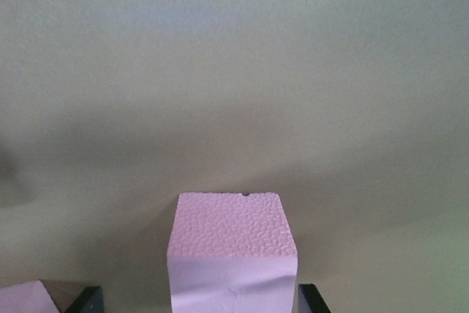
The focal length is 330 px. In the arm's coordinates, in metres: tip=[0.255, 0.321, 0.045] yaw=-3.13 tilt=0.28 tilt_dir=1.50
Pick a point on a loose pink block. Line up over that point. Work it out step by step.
Loose pink block: at (233, 280)
Where the gripper would land: (201, 290)
Offset right in the image: about 0.015 m
Offset up in the image: about 0.015 m
Image right, in the arm's axes = (cos(yaw), sin(yaw)) = (cos(-3.13), sin(-3.13)) = (-1.000, -0.012)
Image up, in the arm's axes = (-sin(yaw), cos(yaw)) = (0.012, -1.000)
Move = offset right * image right + offset up * image up = 0.015 * (-1.000, -0.012) + 0.015 * (0.012, -1.000) = (-0.015, -0.015) m
Goal = tip + move = (0.255, 0.321) + (-0.015, -0.015) = (0.240, 0.306) m
Length of the move = sqrt((-0.015)^2 + (-0.015)^2) = 0.021 m
Lined up already (within 0.02 m)? 0.021 >= 0.02, so no
